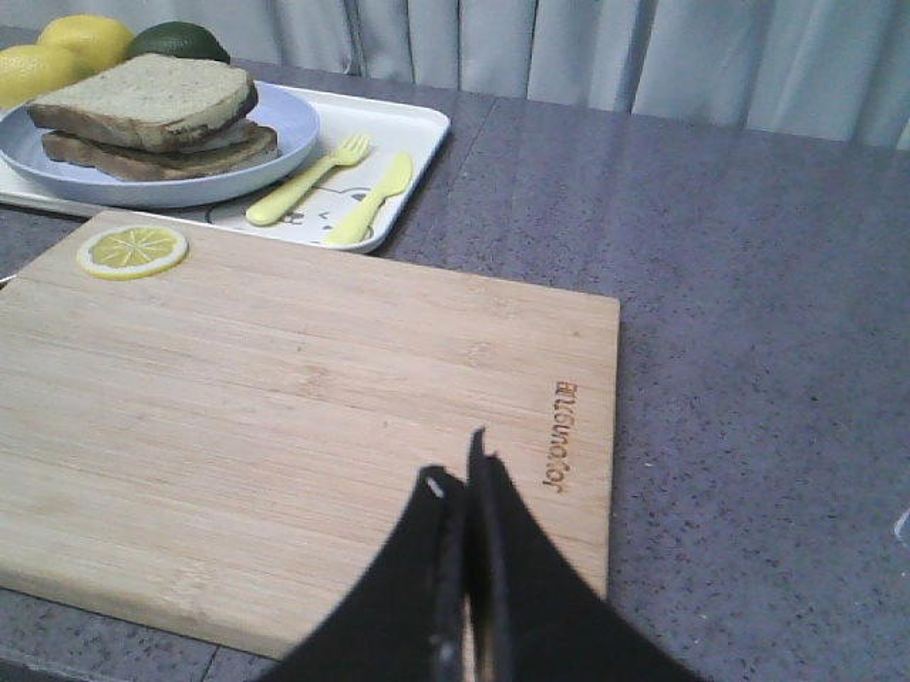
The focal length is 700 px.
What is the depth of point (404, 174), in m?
0.549
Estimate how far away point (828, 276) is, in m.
0.481
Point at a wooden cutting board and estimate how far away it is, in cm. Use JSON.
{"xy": [222, 422], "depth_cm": 30.9}
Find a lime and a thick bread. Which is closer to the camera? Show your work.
Lime: at (178, 39), depth ≈ 60.8 cm
Thick bread: at (157, 103), depth ≈ 48.2 cm
Depths: 48.2 < 60.8
Answer: thick bread
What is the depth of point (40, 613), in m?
0.252
